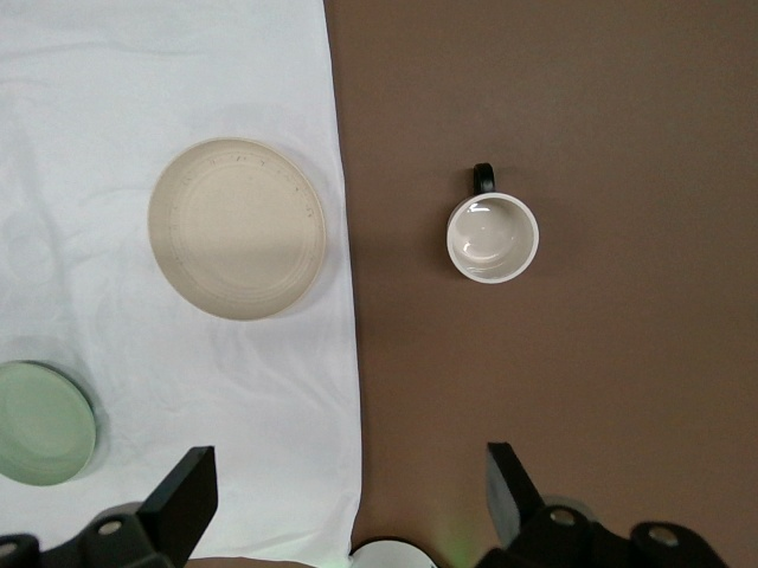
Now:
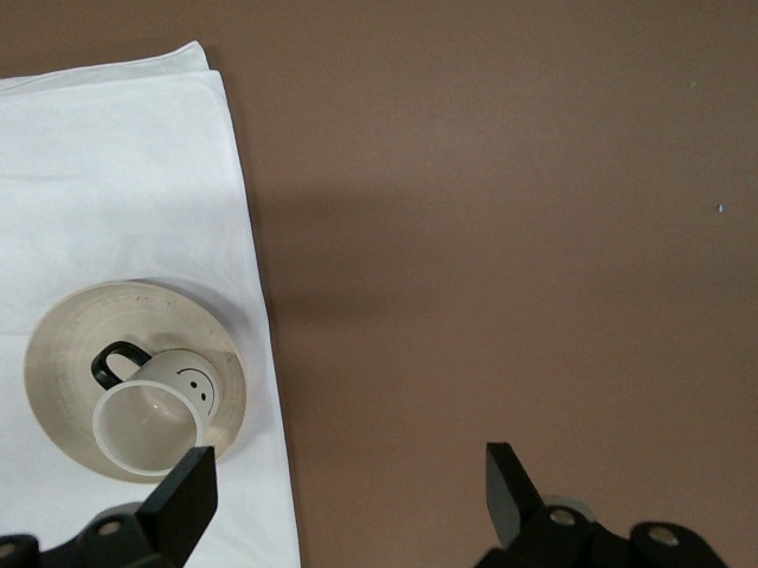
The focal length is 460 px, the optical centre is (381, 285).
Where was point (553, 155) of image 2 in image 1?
[605, 29]
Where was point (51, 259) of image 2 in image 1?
[171, 124]
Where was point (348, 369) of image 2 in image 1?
[412, 230]
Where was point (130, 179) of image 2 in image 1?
[238, 53]
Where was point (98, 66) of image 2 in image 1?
out of view
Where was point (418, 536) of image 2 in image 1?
[467, 395]
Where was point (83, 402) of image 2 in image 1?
[189, 251]
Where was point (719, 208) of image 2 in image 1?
out of view
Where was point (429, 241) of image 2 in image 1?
[488, 111]
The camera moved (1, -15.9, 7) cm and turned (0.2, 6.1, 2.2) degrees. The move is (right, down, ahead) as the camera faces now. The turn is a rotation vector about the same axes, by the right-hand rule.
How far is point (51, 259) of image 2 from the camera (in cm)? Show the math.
Same point in image 1: (171, 124)
Lens distortion: small
Without the rotation = (171, 124) rotated by (-0.2, -6.1, -2.2) degrees = (102, 126)
Shift in y = 126 − 259 = -133 px
Pixels from centre = 126 − 285 = -159 px
Depth = (focal length × move down − pixels from centre × move ahead) / shift = (460 × (-15.9) − (-159) × 7) / (-133) = (-7314 − (-1113)) / (-133) = -6201 / (-133) = 46.6 cm
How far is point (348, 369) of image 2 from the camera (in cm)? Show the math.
Same point in image 1: (412, 230)
Lens distortion: small
Without the rotation = (412, 230) rotated by (-0.2, -6.1, -2.2) degrees = (361, 231)
Shift in y = 231 − 369 = -138 px
Pixels from centre = 231 − 285 = -54 px
Depth = (focal length × move down − pixels from centre × move ahead) / shift = (460 × (-15.9) − (-54) × 7) / (-138) = (-7314 − (-378)) / (-138) = -6936 / (-138) = 50.3 cm
